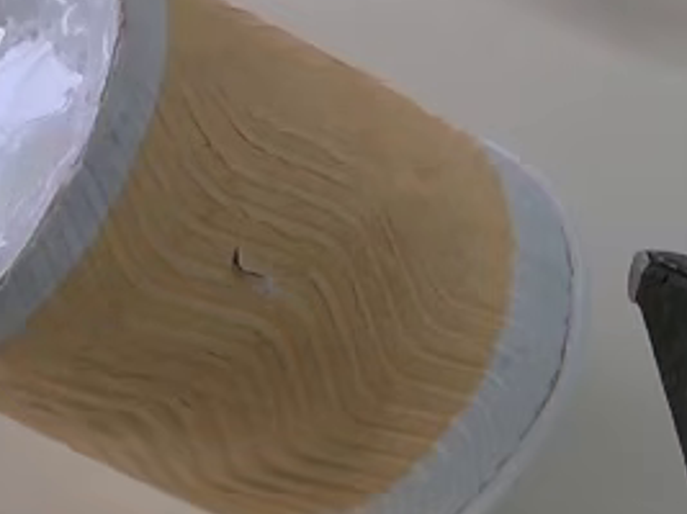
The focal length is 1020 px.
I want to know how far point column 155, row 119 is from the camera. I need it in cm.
10.9 centimeters.

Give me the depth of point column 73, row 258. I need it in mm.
106 millimeters.

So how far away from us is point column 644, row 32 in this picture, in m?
0.256 meters.

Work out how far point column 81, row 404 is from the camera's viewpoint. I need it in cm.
11.7 centimeters.

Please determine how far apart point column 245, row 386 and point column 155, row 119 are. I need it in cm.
3.4 centimeters.

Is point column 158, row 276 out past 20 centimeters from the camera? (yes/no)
No.

